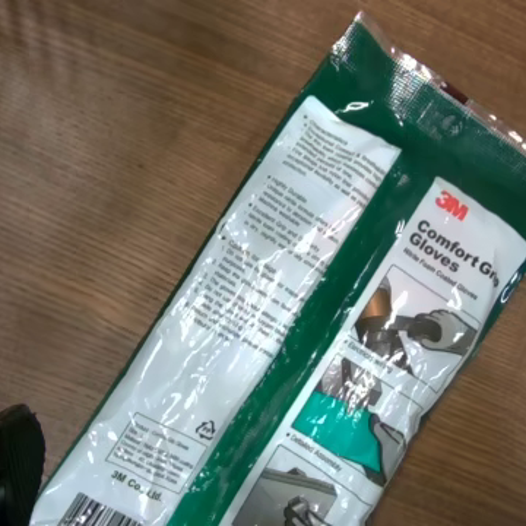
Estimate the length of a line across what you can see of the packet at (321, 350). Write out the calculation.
Real size ~ 12.7 cm
Endpoints: (191, 265), (424, 418)
Size in the image = sqrt((424 - 191)**2 + (418 - 265)**2) = 279 px
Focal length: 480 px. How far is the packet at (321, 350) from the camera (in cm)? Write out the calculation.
Depth = focal length * real size / size in the image = 480 * 12.7 / 279 = 21.8 cm
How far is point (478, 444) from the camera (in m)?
0.231
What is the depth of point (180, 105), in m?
0.222
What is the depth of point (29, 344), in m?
0.204
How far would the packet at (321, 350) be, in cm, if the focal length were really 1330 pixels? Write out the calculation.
Depth = focal length * real size / size in the image = 1330 * 12.7 / 279 = 60.5 cm
